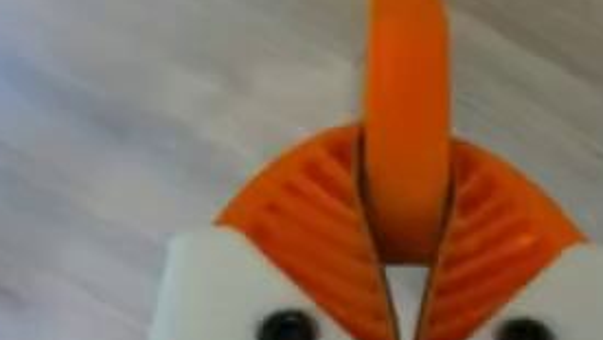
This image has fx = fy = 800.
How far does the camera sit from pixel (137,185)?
33.2 centimetres, roughly.
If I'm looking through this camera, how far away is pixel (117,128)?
Close to 32.3 centimetres.
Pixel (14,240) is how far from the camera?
Its depth is about 34.7 centimetres.
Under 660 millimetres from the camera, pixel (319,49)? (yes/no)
Yes.
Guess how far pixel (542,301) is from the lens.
14.4 centimetres.
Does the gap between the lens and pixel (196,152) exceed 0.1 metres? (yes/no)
Yes.
